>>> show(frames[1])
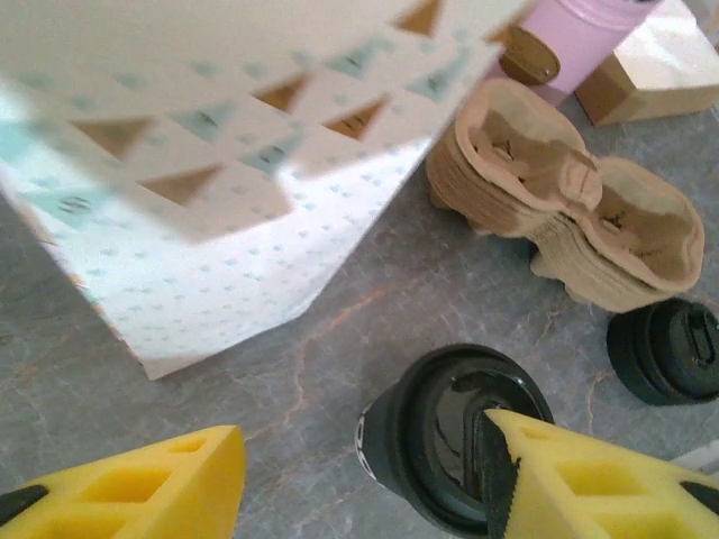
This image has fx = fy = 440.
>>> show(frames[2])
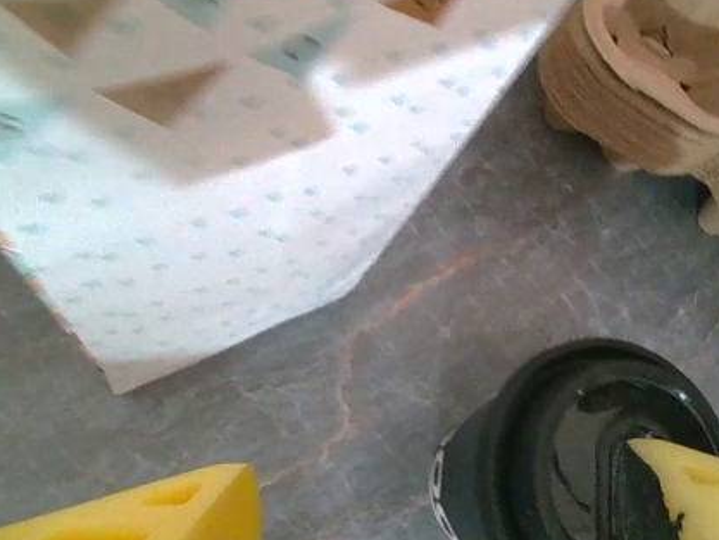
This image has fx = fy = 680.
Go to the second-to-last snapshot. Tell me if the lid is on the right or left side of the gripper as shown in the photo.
Right.
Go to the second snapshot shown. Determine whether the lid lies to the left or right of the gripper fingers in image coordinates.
Right.
